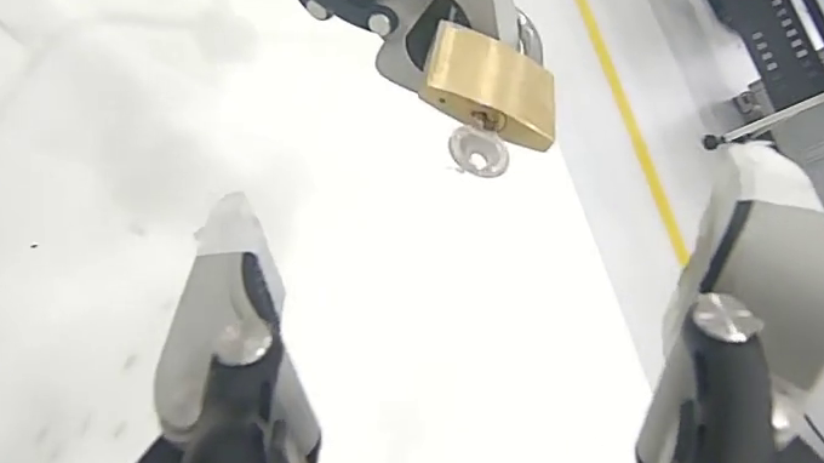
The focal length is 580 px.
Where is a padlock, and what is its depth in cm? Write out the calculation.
Location: (490, 86)
Edge pixels: (429, 61), (553, 111)
Apparent size = √((553 - 429)² + (111 - 61)²) = 134 px
Real size ≈ 4.7 cm
Depth = focal length · real size / apparent size = 580 · 4.7 / 134 = 20.3 cm
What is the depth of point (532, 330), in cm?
44.3
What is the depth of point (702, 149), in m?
2.650
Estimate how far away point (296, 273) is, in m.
0.335
